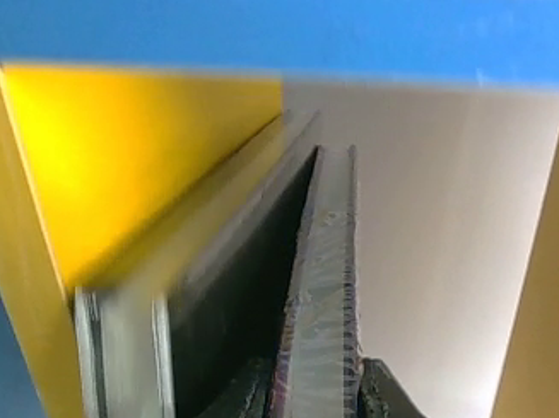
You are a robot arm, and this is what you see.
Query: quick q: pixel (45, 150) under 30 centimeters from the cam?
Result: Yes
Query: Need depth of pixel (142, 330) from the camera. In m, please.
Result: Estimated at 0.114 meters.
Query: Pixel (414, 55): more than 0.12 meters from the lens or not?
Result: No
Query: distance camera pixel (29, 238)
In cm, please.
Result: 10.8 centimeters or so.
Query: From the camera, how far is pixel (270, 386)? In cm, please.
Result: It's roughly 12.6 centimeters from the lens.
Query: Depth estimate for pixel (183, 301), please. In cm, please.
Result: It's 12.3 centimeters away.
